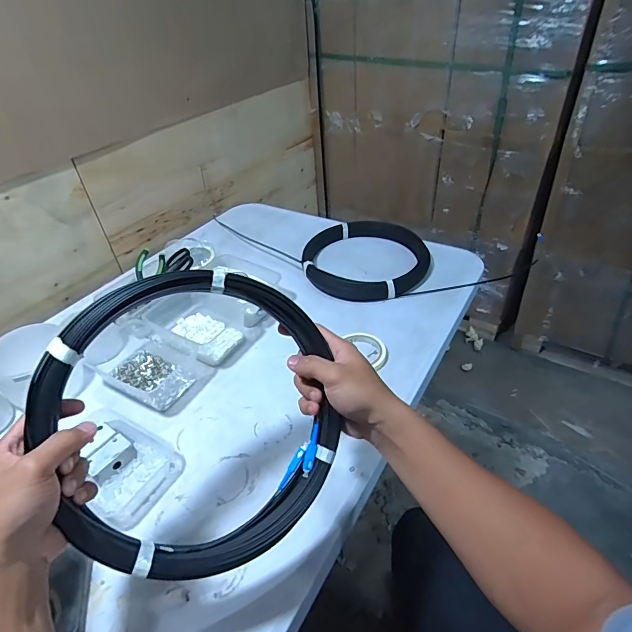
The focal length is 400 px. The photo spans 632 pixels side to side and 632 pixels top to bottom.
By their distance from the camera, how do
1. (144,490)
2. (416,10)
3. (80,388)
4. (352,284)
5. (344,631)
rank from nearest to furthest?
(144,490) < (80,388) < (352,284) < (344,631) < (416,10)

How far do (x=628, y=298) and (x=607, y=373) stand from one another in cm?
35.0

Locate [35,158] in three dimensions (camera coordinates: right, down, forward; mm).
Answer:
(-594, -335, 846)

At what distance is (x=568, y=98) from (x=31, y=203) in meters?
1.366

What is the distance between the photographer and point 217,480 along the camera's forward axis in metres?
0.554

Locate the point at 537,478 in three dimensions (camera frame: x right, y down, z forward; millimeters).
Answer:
(673, 495, 1215)

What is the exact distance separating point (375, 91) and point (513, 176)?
1.802ft

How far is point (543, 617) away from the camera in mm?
329

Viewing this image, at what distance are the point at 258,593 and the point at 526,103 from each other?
1.365 metres

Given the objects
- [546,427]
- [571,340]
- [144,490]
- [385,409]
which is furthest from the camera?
[571,340]

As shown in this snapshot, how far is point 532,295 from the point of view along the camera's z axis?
4.857 ft

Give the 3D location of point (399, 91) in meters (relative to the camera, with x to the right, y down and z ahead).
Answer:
(0.278, -0.750, 1.331)

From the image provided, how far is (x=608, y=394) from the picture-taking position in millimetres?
1404

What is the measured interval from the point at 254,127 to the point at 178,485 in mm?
1171

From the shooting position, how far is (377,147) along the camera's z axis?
59.40 inches

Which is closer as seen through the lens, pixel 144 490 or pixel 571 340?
pixel 144 490

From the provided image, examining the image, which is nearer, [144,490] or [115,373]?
[144,490]

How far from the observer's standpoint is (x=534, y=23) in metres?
1.055

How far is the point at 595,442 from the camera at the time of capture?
1275mm

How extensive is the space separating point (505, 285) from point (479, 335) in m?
0.264

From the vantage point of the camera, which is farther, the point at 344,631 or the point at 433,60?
the point at 433,60

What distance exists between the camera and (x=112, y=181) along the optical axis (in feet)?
3.309

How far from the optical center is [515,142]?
49.14 inches
